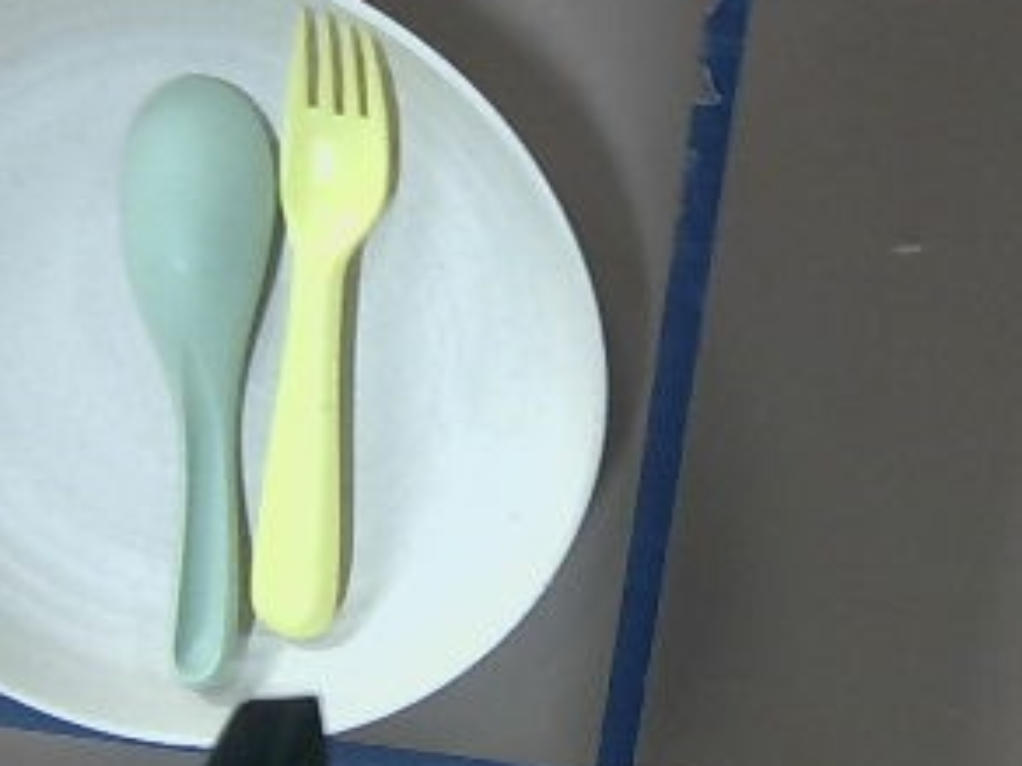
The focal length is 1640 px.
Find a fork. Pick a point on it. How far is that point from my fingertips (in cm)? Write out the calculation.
Where the fingertips would meet: at (814, 731), depth: about 15.9 cm
Fork: at (337, 138), depth: about 36.8 cm
Ahead = object depth - fingertip depth = 36.8 - 15.9 = 20.9 cm
Right of the fingertips: about -9.2 cm
Down from the fingertips: about -8.3 cm
Distance = sqrt(ahead^2 + right^2 + down^2) = sqrt(20.9^2 + (-9.2)^2 + (-8.3)^2) = 24.3 cm
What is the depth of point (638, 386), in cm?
40.3
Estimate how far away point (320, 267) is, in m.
0.378
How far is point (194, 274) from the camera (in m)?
0.374
